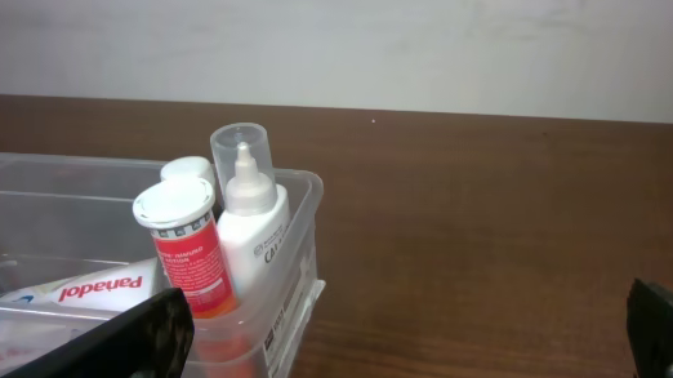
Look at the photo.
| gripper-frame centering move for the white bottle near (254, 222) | 7.9 cm to the left, then 6.1 cm down |
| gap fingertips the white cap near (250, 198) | 16.3 cm |
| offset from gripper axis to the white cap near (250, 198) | 8.1 cm to the left, then 4.8 cm down |
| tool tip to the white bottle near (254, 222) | 16.3 cm |
